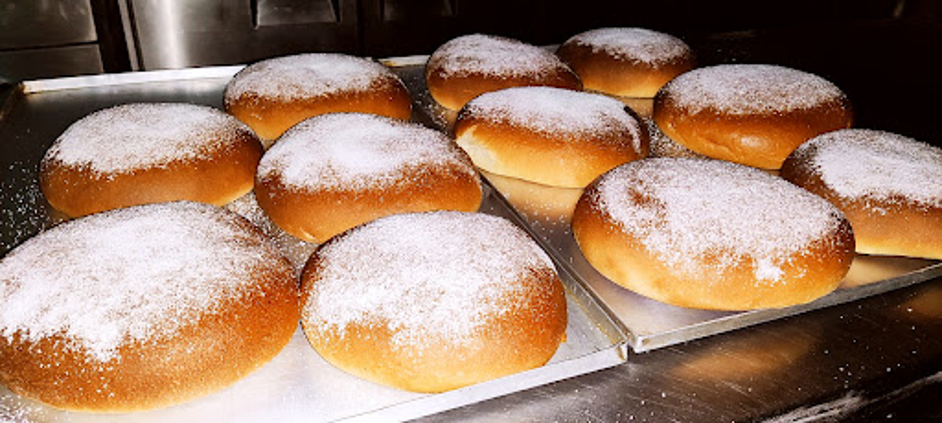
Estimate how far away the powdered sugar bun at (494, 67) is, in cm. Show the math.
Edges: (429, 93), (573, 70)
Real size ≈ 9.7 cm
Size in the image = √((573 − 429)² + (93 − 70)²) = 146 px
Focal length ≈ 750 px
Depth = focal length × real size / size in the image = 750 × 9.7 / 146 = 49.8 cm
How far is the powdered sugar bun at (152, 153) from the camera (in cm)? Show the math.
Edges: (39, 167), (264, 150)
Real size ≈ 11.0 cm
Size in the image = √((264 − 39)² + (167 − 150)²) = 226 px
Depth = focal length × real size / size in the image = 750 × 11.0 / 226 = 36.5 cm
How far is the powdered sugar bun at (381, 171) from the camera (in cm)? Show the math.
Edges: (256, 202), (468, 156)
Real size ≈ 10.2 cm
Size in the image = √((468 − 256)² + (202 − 156)²) = 217 px
Depth = focal length × real size / size in the image = 750 × 10.2 / 217 = 35.3 cm
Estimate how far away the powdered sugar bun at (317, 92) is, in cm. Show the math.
Edges: (225, 108), (401, 80)
Real size ≈ 10.7 cm
Size in the image = √((401 − 225)² + (108 − 80)²) = 178 px
Depth = focal length × real size / size in the image = 750 × 10.7 / 178 = 45.1 cm
